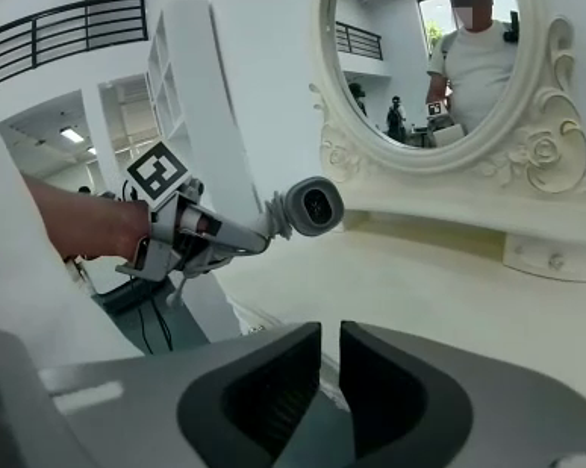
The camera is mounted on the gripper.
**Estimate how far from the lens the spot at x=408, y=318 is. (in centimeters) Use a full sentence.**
The camera's distance to the spot at x=408, y=318 comes out to 29.9 cm.

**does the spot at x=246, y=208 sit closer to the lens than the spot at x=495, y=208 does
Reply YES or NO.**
NO

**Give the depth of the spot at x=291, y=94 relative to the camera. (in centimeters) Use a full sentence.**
From the look of it, the spot at x=291, y=94 is 70.8 cm from the camera.

